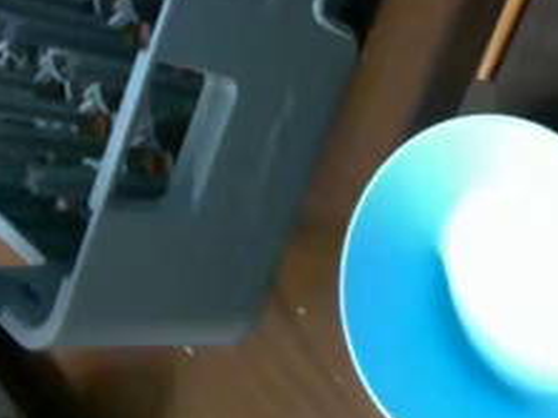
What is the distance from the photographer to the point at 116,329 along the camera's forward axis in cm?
36.4

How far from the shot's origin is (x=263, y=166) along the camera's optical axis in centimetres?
37.1

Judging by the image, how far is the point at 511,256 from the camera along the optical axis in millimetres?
304

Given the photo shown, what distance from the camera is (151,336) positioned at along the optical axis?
379 millimetres

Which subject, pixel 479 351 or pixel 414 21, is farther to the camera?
pixel 414 21

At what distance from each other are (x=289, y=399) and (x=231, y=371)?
0.041 metres

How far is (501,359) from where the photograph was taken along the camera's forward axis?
1.004 feet

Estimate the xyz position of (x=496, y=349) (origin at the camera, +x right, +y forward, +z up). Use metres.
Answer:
(0.085, 0.308, -0.055)

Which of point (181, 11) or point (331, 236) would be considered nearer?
point (181, 11)

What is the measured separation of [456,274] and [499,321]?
0.027 metres

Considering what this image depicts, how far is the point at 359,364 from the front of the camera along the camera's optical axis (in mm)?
299

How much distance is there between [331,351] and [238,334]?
5.5 centimetres

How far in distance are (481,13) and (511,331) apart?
0.428ft

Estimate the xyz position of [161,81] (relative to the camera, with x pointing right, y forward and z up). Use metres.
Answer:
(-0.046, 0.354, 0.053)

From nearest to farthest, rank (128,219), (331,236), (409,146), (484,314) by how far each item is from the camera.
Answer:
(409,146) < (484,314) < (128,219) < (331,236)

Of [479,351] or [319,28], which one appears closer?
[479,351]

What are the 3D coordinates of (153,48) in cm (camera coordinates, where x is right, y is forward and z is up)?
(-4.4, 31.5, 5.9)

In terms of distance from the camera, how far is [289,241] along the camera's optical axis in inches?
15.73

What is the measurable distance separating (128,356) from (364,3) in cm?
23.9

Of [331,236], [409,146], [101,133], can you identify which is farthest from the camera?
[101,133]

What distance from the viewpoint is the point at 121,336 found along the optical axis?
36.9 cm

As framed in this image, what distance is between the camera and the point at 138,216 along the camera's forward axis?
1.127 feet
